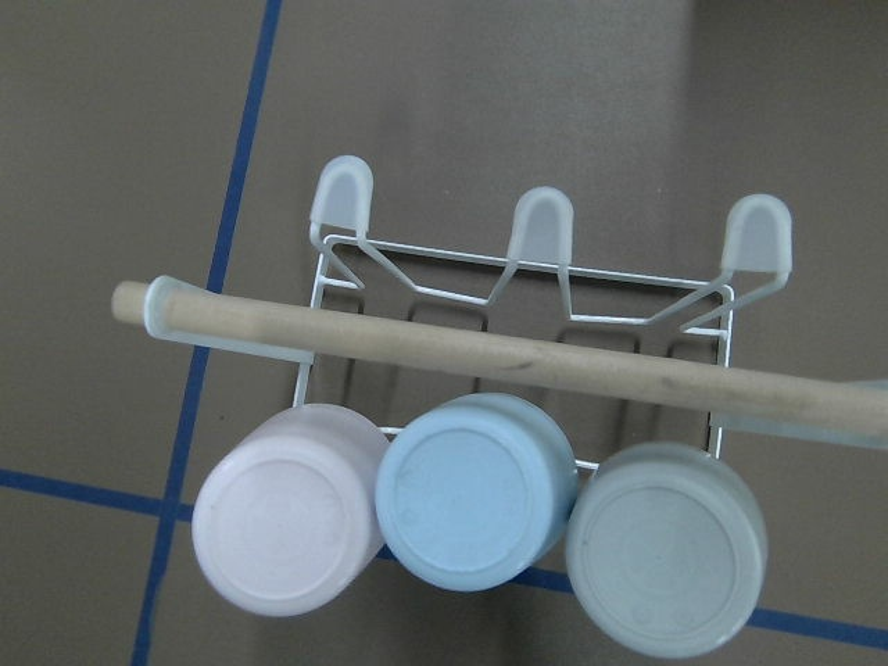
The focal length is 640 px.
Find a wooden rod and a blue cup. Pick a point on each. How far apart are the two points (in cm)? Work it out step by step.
Wooden rod: pixel (673, 382), depth ~ 18.1 cm
Blue cup: pixel (476, 484), depth ~ 19.7 cm
Gap across the image ~ 6.4 cm
Depth gap = 19.7 - 18.1 = 1.6 cm
Distance = sqrt(gap across the image**2 + depth gap**2) = sqrt(6.4**2 + 1.6**2) = 6.6 cm
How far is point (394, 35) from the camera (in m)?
0.391
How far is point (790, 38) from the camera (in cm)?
36.7
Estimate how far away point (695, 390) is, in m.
0.180
